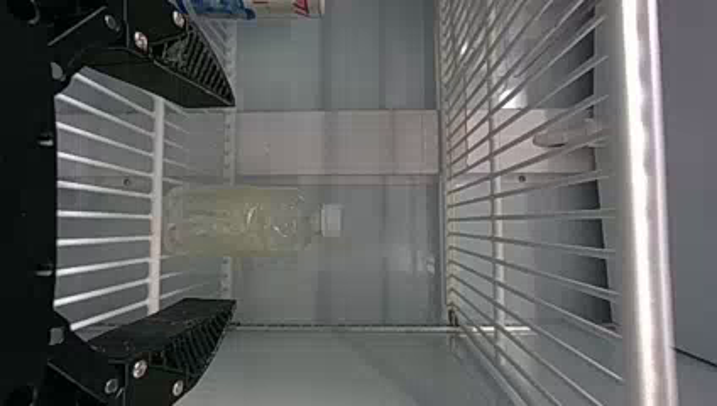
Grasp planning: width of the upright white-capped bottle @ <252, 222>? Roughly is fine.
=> 59 millimeters wide.
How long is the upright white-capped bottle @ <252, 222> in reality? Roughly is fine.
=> Around 147 millimeters, longest side.
